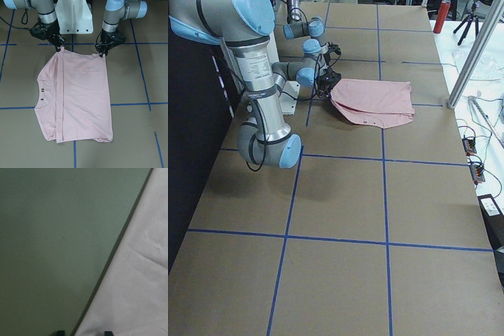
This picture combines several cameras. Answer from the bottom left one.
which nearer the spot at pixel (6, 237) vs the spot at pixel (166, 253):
spot at pixel (6, 237)
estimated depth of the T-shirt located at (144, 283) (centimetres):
17.3
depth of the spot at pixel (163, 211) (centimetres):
19.3
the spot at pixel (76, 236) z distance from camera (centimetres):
16.7
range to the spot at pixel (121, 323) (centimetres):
16.1
